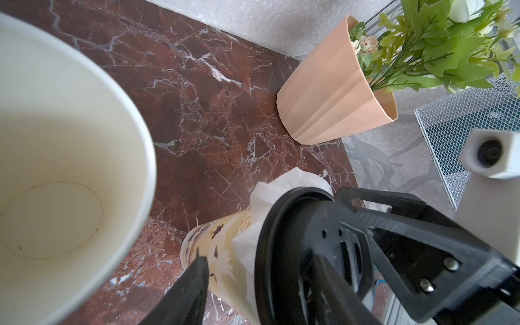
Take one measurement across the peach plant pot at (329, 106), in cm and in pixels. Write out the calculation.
Physical size ~ 17.4 cm
Edges: (279, 113), (362, 72)
Size in the image = sqrt((362 - 279)**2 + (113 - 72)**2) = 93 px
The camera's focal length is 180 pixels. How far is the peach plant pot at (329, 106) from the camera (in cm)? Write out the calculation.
Depth = focal length * physical size / size in the image = 180 * 17.4 / 93 = 33.7 cm
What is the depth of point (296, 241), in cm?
8.4
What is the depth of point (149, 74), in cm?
25.3
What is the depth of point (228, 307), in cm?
23.6
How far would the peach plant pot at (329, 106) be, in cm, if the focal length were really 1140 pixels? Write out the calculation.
Depth = focal length * physical size / size in the image = 1140 * 17.4 / 93 = 213.3 cm
